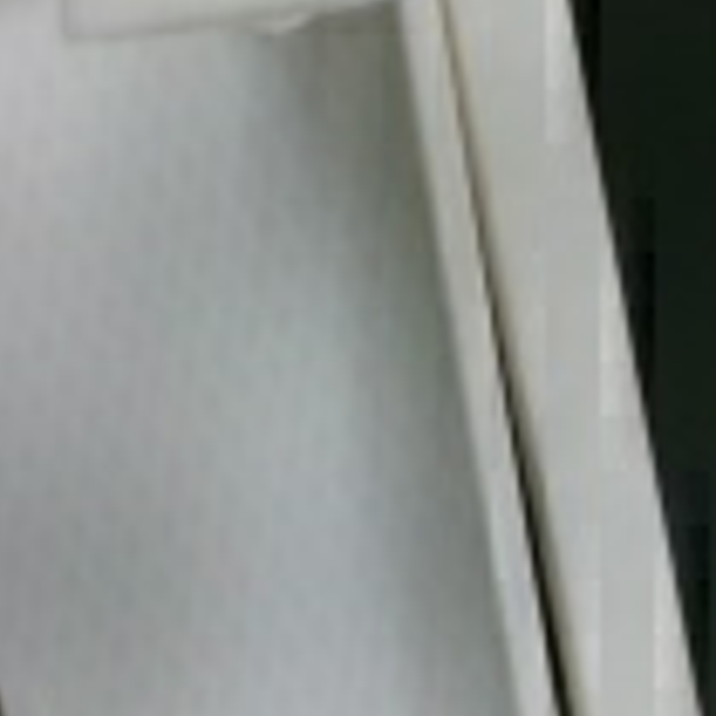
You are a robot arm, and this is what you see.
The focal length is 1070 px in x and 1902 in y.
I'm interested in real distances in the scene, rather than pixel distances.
Going straight from the point at (433,71) to the point at (535,405) covers 4 centimeters.
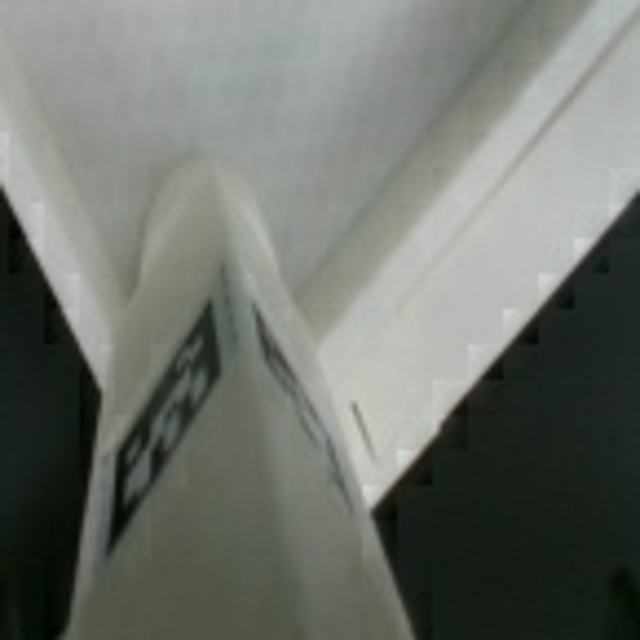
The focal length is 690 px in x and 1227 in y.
Going straight from the point at (576,624) to the point at (289,518) covers 18 centimeters.
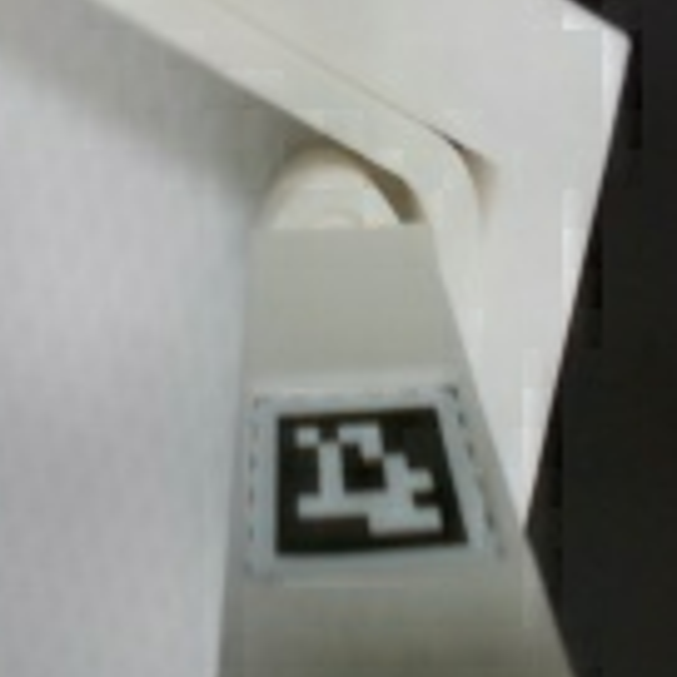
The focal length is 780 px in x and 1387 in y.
Going straight from the point at (112,22) to the point at (296,166) covers 4 centimeters.
